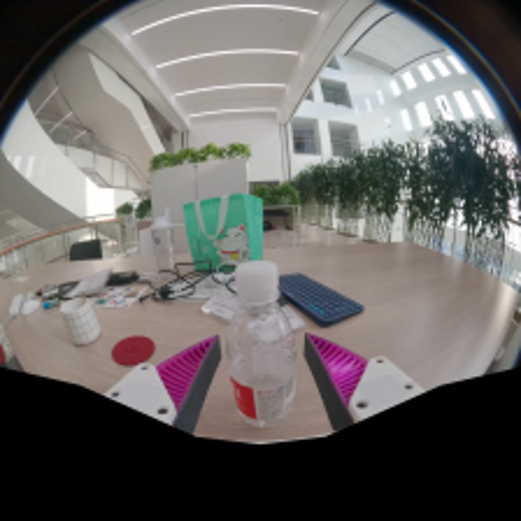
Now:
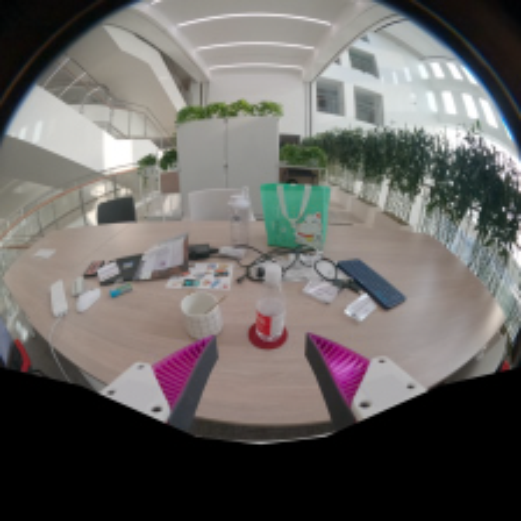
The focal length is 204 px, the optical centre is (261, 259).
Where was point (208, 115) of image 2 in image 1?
[179, 161]
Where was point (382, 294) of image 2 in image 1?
[322, 307]
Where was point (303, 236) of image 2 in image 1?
[227, 253]
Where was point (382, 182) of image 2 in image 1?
[359, 210]
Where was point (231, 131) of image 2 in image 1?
[201, 176]
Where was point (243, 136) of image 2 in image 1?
[212, 180]
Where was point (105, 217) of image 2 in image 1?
[75, 255]
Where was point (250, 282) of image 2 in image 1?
[151, 301]
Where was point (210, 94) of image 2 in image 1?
[189, 143]
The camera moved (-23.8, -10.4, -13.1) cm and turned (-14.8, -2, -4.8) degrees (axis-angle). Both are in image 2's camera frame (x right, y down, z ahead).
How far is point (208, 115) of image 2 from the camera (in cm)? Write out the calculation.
Same point in image 1: (179, 161)
Lens distortion: too large to triangulate
Depth by eye ≈ 241.0 cm
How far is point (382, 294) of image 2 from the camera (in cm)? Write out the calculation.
Same point in image 1: (322, 307)
Lens distortion: too large to triangulate
Depth by eye ≈ 53.7 cm
